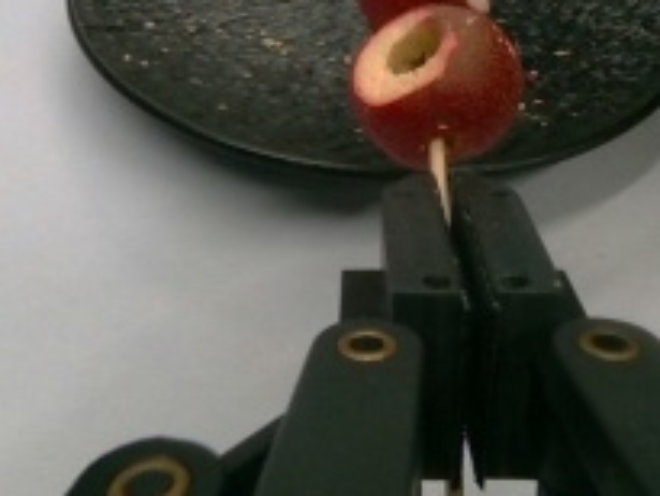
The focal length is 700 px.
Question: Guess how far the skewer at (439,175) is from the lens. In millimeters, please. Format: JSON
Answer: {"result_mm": 110}

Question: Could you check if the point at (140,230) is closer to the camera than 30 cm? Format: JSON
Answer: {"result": true}

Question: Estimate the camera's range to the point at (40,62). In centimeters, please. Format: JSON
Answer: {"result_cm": 23.0}

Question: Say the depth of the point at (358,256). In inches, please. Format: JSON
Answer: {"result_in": 7.2}

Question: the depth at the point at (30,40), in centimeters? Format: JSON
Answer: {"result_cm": 23.9}

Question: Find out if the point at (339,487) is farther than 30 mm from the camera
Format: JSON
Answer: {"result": true}

